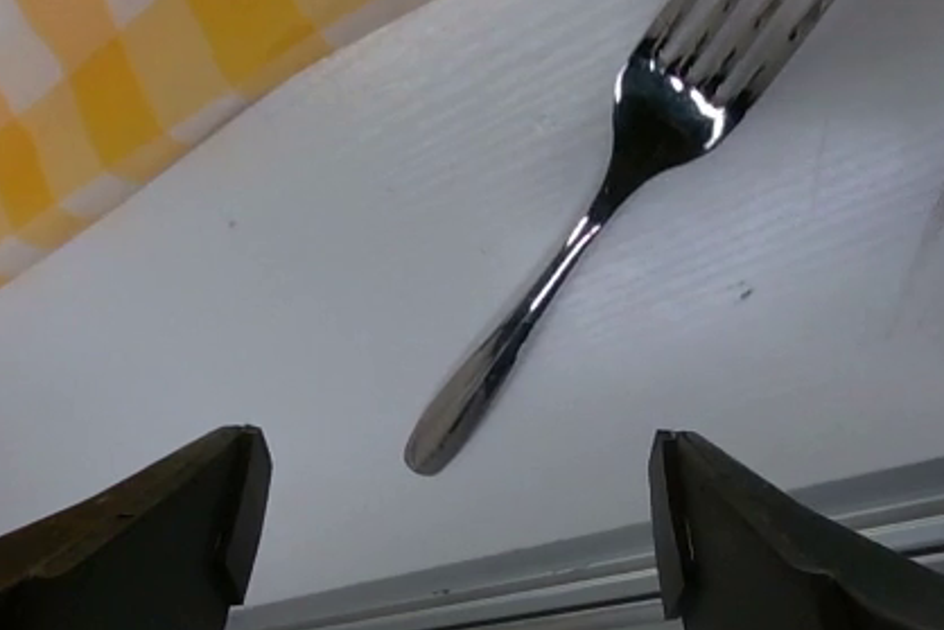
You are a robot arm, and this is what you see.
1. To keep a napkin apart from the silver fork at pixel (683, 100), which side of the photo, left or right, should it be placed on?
Left.
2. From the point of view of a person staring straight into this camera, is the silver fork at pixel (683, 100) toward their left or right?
Left.
